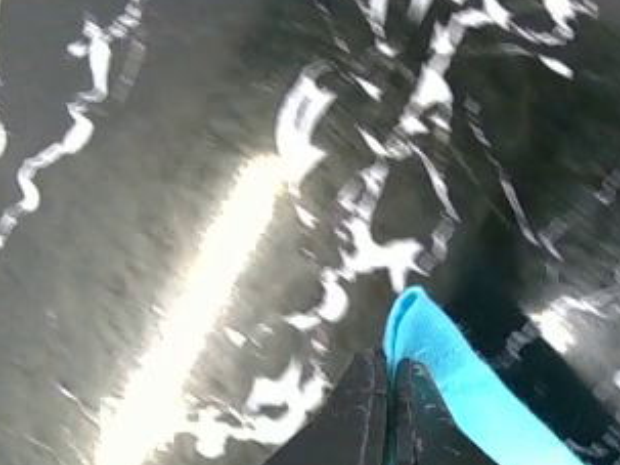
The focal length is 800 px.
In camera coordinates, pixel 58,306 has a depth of 227 millimetres.
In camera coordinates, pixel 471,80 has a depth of 196 millimetres.
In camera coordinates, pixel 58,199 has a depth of 222 millimetres.
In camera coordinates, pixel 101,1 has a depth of 210 millimetres.
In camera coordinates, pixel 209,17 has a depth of 206 millimetres.
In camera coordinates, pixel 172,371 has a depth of 224 millimetres.
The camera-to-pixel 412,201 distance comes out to 204 millimetres.
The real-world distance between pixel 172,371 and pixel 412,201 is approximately 81 millimetres.
